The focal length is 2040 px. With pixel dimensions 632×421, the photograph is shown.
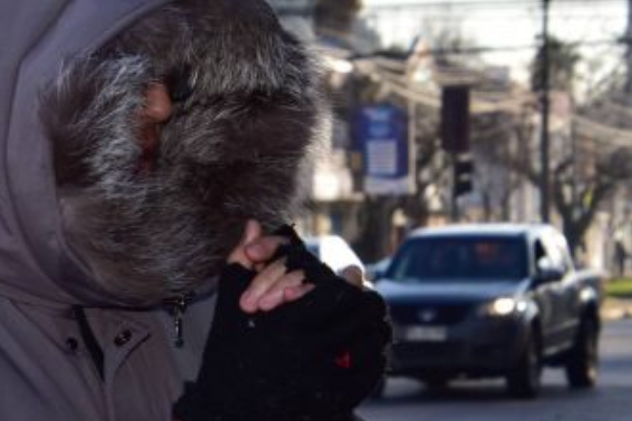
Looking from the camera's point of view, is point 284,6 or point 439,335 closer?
point 439,335

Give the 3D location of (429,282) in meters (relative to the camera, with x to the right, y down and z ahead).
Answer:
(1.19, 0.75, 21.37)

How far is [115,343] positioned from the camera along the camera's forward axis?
7.34ft

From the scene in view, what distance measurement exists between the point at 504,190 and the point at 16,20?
2955 inches

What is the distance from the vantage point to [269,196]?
2149 millimetres

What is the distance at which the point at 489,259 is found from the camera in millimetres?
21630

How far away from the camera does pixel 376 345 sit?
6.66ft

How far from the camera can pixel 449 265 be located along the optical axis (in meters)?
21.7

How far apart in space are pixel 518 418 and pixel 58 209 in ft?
54.2

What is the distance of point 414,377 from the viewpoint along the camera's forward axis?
20.7 m

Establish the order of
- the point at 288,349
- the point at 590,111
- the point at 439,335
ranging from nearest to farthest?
1. the point at 288,349
2. the point at 439,335
3. the point at 590,111

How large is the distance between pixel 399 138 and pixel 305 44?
50.2 meters

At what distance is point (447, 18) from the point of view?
234 ft

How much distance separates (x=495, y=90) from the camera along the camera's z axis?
70.4 metres

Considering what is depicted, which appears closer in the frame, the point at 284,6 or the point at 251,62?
the point at 251,62

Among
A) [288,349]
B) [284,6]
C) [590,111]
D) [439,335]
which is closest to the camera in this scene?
[288,349]

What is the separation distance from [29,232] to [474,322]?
18.2 m

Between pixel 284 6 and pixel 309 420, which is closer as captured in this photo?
pixel 309 420

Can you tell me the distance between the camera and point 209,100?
211 centimetres

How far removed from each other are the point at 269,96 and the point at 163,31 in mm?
151

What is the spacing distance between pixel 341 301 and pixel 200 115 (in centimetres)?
26

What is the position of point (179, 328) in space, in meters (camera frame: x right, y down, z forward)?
(-0.16, 0.14, 2.36)

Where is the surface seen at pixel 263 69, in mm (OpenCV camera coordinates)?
(-57, -151, 2193)
